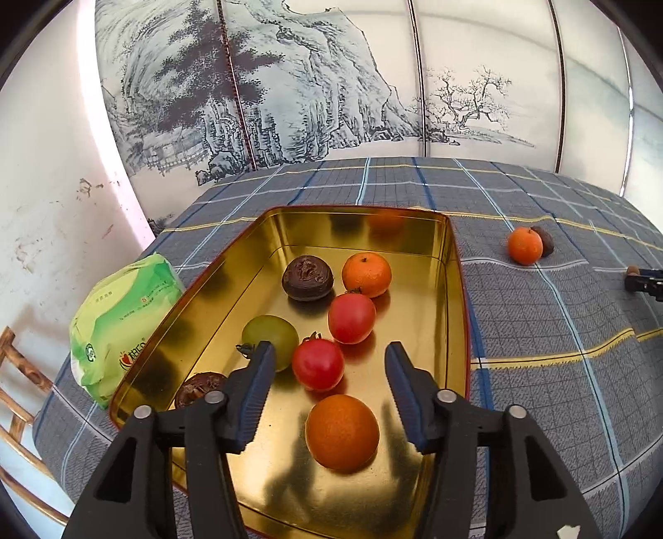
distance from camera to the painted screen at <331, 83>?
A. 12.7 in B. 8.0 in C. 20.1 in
C.
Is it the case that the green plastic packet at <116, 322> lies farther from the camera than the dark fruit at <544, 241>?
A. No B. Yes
A.
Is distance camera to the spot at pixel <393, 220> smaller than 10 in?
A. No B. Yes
B.
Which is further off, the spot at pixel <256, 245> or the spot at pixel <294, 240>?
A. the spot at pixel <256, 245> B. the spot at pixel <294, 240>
B.
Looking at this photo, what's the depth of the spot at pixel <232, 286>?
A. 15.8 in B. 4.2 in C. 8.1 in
C.
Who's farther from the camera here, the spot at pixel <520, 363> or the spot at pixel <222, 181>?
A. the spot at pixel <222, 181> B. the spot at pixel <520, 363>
A.
